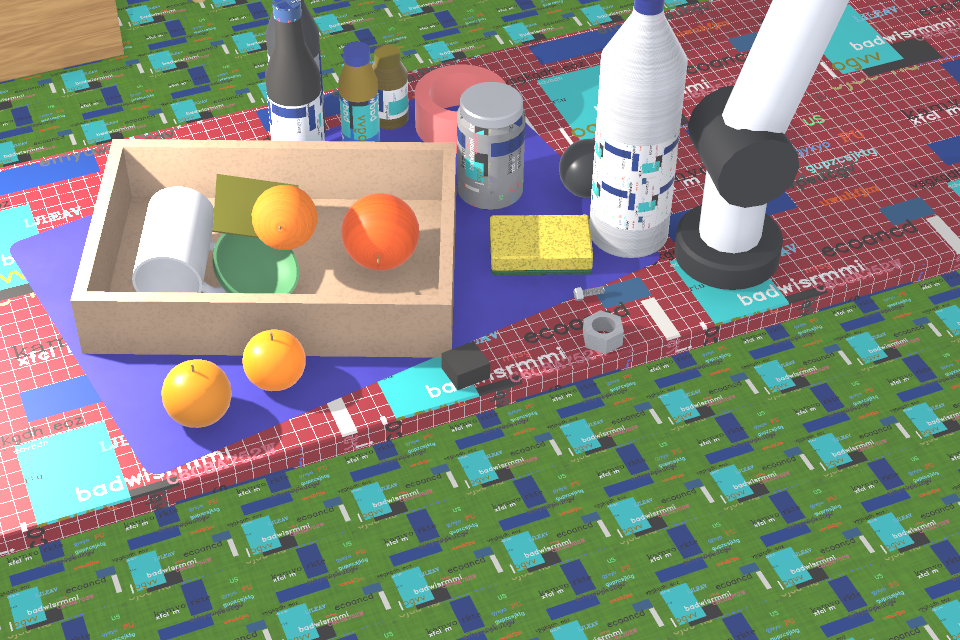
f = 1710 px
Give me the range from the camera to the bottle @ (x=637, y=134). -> ~5.7 feet
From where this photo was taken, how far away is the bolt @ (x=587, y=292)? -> ~5.9 feet
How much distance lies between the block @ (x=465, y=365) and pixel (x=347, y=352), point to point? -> ~0.4 feet
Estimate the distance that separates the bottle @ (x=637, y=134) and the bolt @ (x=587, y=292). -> ~0.6 feet
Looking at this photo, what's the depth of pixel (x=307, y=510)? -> ~7.9 feet
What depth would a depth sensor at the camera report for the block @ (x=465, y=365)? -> ~5.6 feet
